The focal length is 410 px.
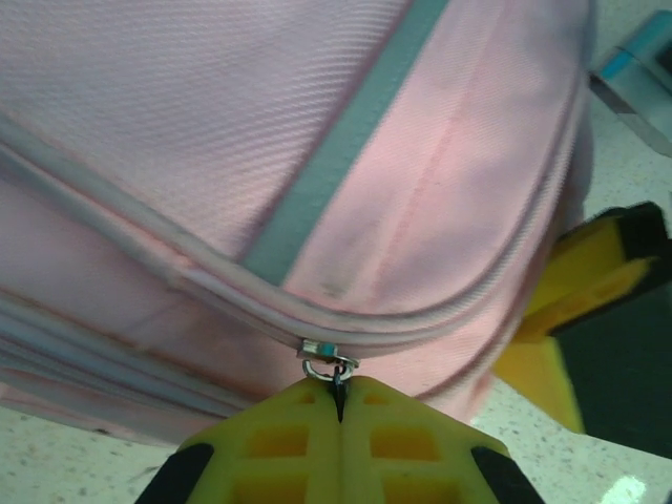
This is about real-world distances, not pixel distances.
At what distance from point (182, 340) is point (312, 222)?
4.4cm

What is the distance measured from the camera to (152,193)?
0.283 feet

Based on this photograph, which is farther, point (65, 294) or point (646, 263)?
point (646, 263)

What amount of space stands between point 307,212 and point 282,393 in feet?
0.137

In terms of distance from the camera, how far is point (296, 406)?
76 mm

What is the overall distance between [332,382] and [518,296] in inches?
3.43

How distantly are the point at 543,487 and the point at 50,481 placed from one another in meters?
0.271

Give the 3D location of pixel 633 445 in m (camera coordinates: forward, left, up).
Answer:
(0.123, -0.091, -0.059)

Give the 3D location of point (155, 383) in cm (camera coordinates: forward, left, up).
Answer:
(10.2, 4.5, -3.3)

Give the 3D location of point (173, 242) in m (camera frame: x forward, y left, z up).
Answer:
(0.086, 0.034, 0.002)

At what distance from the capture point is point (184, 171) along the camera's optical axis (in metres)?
0.090

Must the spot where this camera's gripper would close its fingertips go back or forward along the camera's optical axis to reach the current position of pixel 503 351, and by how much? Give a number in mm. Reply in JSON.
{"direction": "forward", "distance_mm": 54}

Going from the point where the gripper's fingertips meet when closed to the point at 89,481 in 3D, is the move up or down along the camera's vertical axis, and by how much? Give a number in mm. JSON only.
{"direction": "down", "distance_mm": 68}

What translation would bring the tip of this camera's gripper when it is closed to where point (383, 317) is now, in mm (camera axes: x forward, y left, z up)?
(11, -11, 17)

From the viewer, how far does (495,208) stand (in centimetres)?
12.9

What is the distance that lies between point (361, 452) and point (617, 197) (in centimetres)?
38.2

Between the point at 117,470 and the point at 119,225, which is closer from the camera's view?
the point at 119,225

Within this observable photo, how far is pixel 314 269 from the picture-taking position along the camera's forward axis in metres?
0.098

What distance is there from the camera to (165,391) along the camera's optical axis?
4.06 inches

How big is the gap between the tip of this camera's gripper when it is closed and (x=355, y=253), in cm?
3.6

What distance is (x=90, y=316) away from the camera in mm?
97

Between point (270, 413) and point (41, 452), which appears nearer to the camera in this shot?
point (270, 413)

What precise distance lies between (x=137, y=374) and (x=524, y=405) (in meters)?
0.249

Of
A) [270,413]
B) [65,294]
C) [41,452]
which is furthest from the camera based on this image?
[41,452]

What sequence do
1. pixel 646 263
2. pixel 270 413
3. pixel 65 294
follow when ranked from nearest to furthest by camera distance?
1. pixel 270 413
2. pixel 65 294
3. pixel 646 263

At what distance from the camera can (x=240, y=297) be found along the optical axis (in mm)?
91

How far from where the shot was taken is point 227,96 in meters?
0.098
